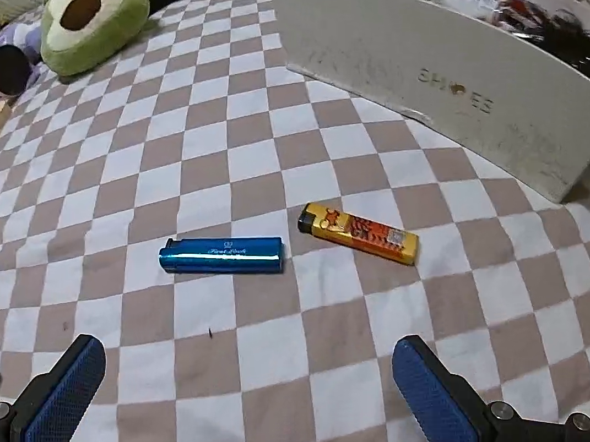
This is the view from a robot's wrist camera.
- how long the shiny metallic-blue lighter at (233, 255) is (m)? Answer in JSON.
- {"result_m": 0.081}
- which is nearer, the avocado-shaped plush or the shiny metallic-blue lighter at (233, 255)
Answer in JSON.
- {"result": "shiny metallic-blue lighter"}
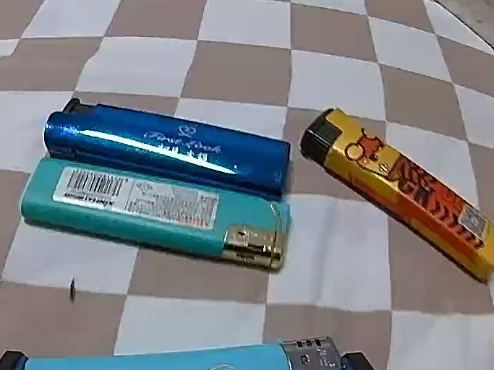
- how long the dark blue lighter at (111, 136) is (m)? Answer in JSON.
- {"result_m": 0.080}
